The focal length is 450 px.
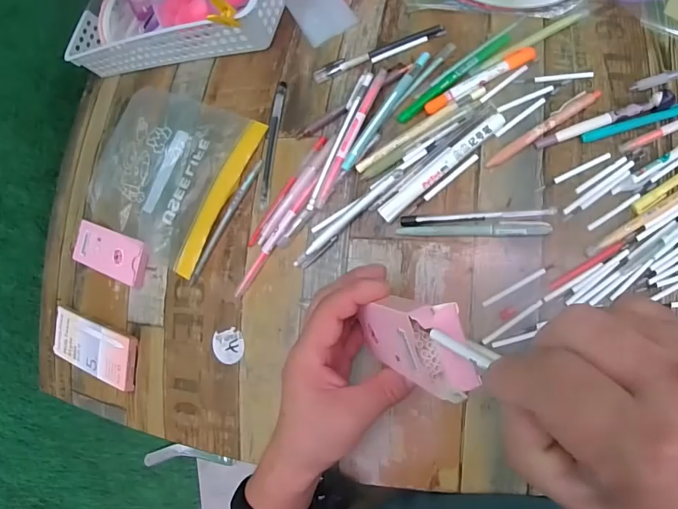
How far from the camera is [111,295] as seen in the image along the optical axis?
0.503m

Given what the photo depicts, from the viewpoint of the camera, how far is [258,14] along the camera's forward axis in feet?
1.465

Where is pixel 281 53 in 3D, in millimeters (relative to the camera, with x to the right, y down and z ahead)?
(-80, -229, 488)

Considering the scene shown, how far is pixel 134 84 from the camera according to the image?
54.7 centimetres

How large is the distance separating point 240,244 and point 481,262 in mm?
241

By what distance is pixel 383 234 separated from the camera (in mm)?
415

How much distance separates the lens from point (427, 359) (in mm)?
246

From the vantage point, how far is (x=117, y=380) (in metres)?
0.463

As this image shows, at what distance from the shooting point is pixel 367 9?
0.466 m

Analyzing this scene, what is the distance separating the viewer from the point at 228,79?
503 mm

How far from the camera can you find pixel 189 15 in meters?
0.493

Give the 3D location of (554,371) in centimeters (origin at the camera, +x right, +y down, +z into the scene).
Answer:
(7.0, 4.0, 13.4)

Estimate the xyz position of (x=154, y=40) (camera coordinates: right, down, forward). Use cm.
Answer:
(-24.6, -25.0, 47.7)
